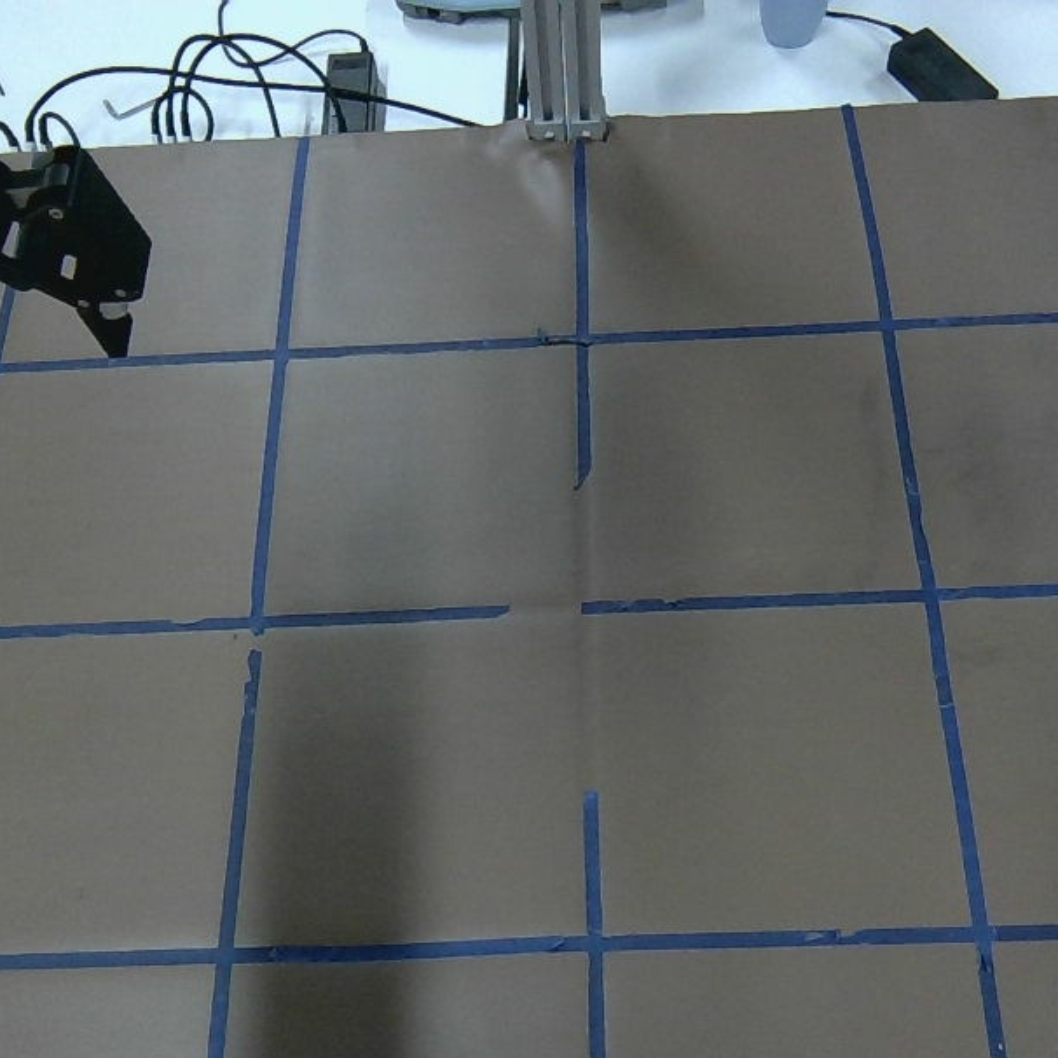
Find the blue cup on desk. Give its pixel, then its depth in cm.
(786, 23), 118.4 cm
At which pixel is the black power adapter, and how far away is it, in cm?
(919, 60), 117.2 cm
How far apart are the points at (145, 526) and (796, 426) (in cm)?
50.7
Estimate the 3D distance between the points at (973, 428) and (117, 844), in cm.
69.3
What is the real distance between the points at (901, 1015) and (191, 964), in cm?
45.6
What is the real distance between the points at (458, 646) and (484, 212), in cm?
40.4
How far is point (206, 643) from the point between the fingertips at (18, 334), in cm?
38.5
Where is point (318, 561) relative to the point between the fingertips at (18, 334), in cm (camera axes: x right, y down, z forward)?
5.8, 7.9, 37.3
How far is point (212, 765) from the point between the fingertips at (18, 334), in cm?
38.8
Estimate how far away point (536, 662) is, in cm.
86.8
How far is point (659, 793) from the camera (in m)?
0.827
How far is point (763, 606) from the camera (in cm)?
87.3
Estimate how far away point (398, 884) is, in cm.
80.6
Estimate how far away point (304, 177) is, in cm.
107.7
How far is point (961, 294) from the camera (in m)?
0.980
